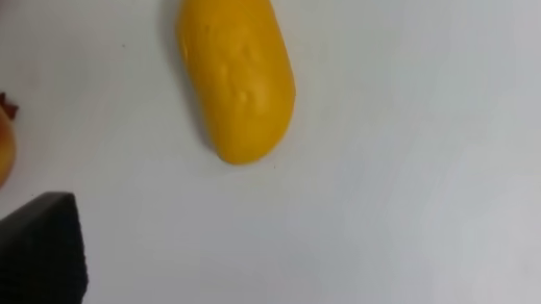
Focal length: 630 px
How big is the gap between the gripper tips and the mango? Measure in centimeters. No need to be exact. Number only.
24
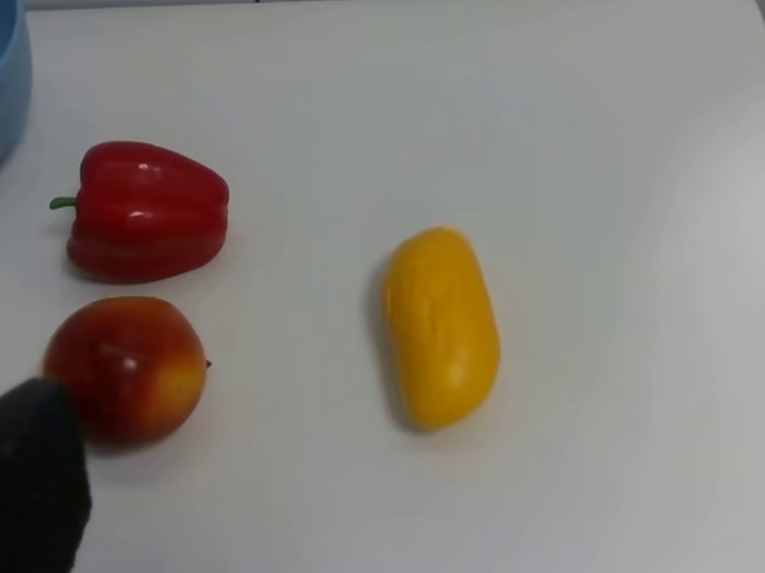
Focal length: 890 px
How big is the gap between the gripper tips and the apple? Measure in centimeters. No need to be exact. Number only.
35
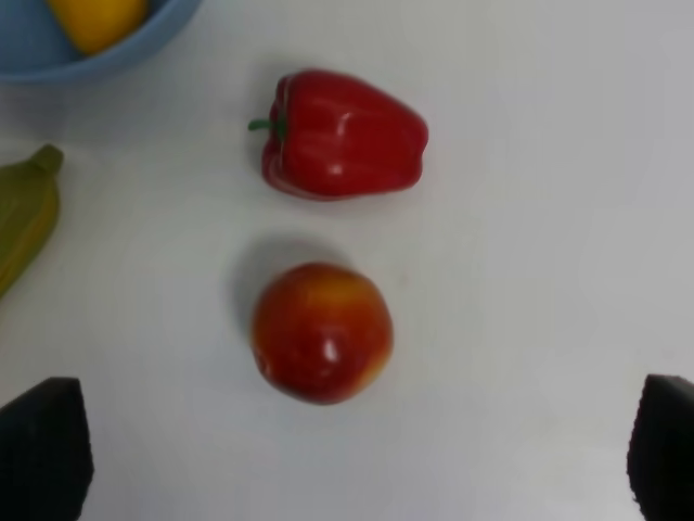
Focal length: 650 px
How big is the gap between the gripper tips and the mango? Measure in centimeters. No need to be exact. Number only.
31
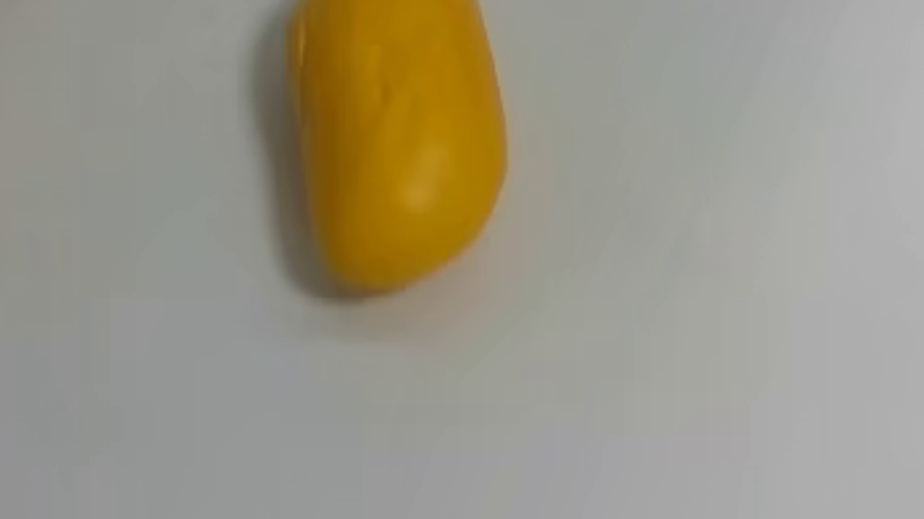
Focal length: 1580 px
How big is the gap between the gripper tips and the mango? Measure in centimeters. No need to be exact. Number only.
31
